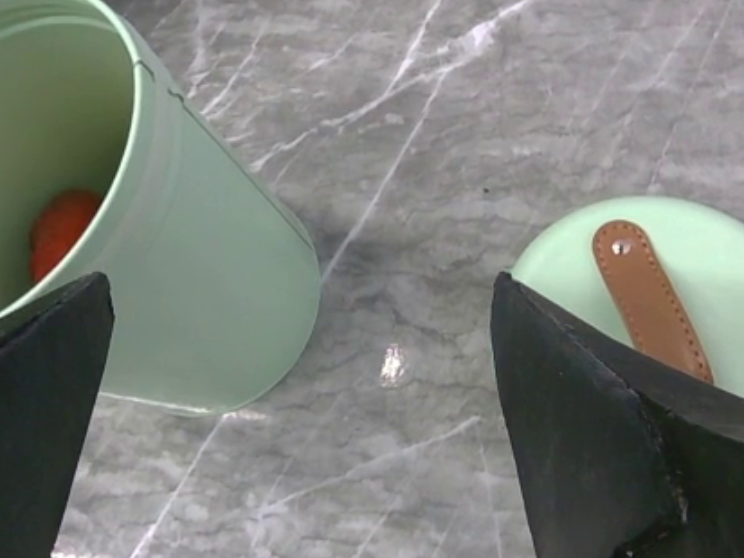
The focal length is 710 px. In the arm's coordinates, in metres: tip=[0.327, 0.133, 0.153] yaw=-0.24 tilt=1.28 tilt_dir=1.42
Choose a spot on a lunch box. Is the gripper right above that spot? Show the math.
Lunch box: at (191, 274)
Where the gripper would land: (418, 388)
Offset right in the picture ≈ -0.045 m
Offset up in the picture ≈ 0.018 m
Picture right, in the arm's axes = (cos(yaw), sin(yaw)) = (cos(-0.24), sin(-0.24)) = (0.971, -0.238)
Picture up, in the arm's axes = (-sin(yaw), cos(yaw)) = (0.238, 0.971)
Move = offset right · picture right + offset up · picture up = -0.045 · (0.971, -0.238) + 0.018 · (0.238, 0.971) = (-0.039, 0.028) m
New position = tip + move = (0.327, 0.133) + (-0.039, 0.028) = (0.288, 0.161) m
Length of the move = √((-0.039)² + 0.028²) = 0.048 m
Lined up (within 0.02 m)? 0.048 ≥ 0.02, so no
